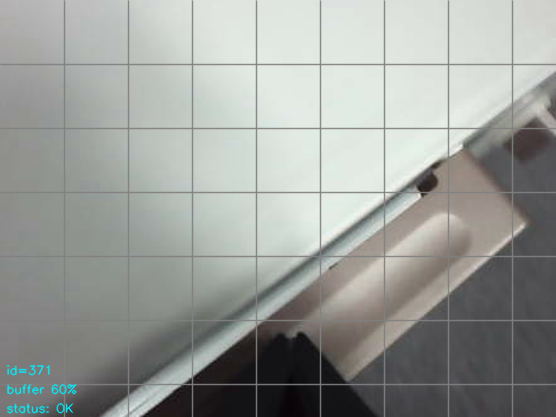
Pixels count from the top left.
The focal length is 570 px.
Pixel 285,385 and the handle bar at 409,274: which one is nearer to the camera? Pixel 285,385
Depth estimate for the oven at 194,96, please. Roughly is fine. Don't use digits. Five inches
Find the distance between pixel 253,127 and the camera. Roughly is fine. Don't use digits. Five inches
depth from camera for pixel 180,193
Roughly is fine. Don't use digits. Five inches
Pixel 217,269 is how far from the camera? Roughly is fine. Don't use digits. Five inches
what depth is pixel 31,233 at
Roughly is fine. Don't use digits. Five inches
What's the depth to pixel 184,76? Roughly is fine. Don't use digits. Five inches
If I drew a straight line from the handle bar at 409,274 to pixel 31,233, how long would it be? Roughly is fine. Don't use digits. Three inches
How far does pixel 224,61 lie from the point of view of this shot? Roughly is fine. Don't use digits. Five inches
